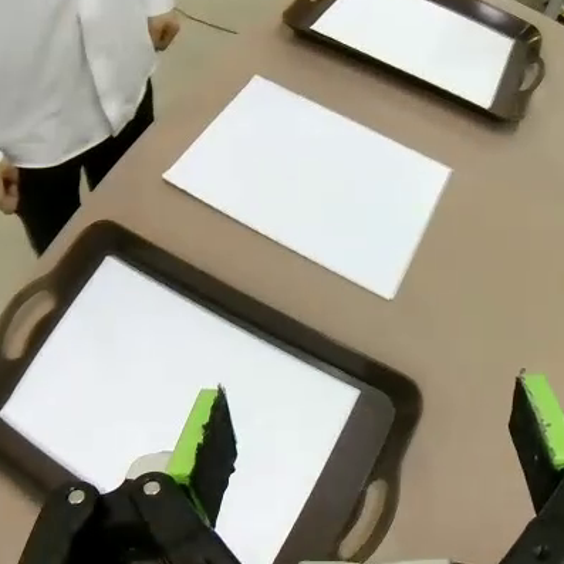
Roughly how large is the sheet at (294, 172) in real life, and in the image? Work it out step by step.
Physical span ≈ 30.1 cm
Edge pixels: (206, 128), (422, 236)
Apparent span = √((422 - 206)² + (236 - 128)²) = 241 px
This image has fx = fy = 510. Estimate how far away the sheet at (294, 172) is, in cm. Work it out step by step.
Distance from the camera = focal length · physical span / apparent span = 510 · 30.1 / 241 = 63.7 cm
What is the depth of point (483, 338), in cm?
55.1
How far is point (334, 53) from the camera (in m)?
0.743
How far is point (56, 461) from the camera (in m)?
0.396
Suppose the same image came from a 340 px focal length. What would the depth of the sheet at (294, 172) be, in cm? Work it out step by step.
Distance from the camera = focal length · physical span / apparent span = 340 · 30.1 / 241 = 42.5 cm
